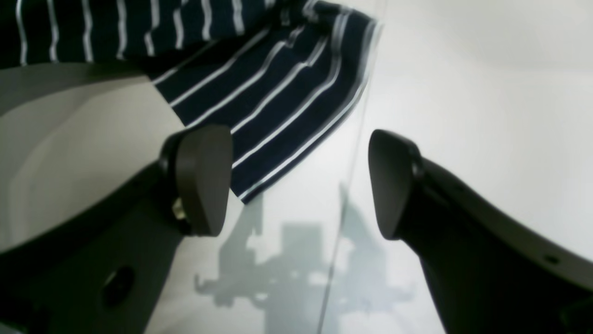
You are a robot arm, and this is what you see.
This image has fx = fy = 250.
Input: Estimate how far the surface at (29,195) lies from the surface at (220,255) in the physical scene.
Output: 19.5 cm
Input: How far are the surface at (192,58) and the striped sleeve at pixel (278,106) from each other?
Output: 9.2 cm
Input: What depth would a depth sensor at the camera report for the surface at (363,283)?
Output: 21.1 cm
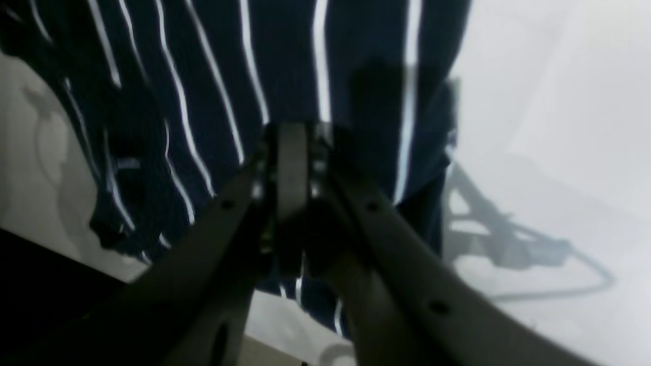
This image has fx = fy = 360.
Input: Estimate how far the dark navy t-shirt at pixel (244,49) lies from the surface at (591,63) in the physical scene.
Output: 15.7 cm
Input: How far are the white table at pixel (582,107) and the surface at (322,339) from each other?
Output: 20.7 cm
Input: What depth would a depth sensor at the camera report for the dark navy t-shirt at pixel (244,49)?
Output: 19.0 cm
